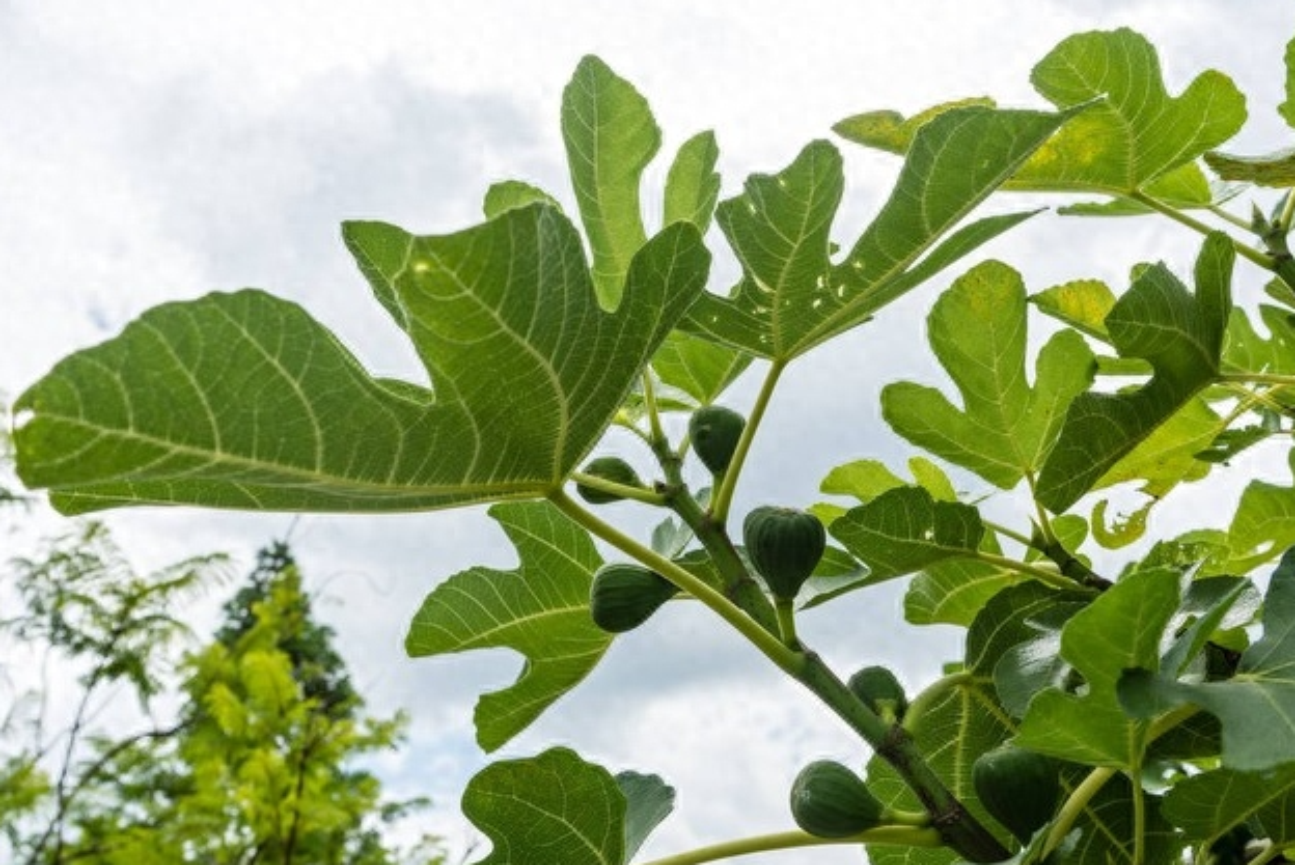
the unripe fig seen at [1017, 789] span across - 1.2 in.
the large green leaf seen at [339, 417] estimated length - 9.5 in.
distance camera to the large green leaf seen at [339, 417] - 29.7 in.
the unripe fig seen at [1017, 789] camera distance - 31.9 in.
